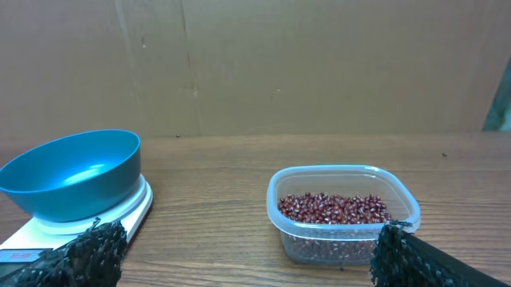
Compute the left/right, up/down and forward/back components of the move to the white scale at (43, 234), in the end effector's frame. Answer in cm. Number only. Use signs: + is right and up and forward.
(-27.0, -17.4, 17.6)
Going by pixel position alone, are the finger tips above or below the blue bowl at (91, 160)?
below
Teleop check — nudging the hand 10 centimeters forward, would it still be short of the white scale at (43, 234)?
yes
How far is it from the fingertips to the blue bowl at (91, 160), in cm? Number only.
42.7
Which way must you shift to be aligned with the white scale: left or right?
left
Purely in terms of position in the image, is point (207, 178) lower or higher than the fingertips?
higher
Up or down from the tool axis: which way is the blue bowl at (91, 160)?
down
